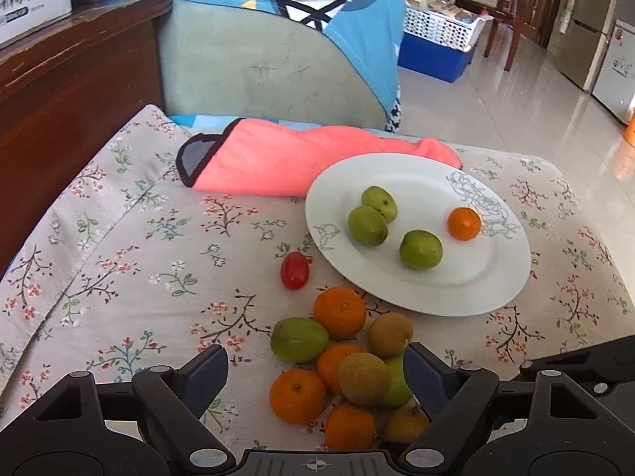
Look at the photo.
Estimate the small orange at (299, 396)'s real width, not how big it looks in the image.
In reality, the small orange at (299, 396) is 0.031 m wide.

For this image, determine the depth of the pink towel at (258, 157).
The camera depth at the pink towel at (258, 157) is 0.336 m.

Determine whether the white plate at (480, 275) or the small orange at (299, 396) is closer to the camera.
Depth-wise, of the white plate at (480, 275) and the small orange at (299, 396), the nearer is the small orange.

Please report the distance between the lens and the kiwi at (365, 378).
The depth of the kiwi at (365, 378) is 0.180 m.

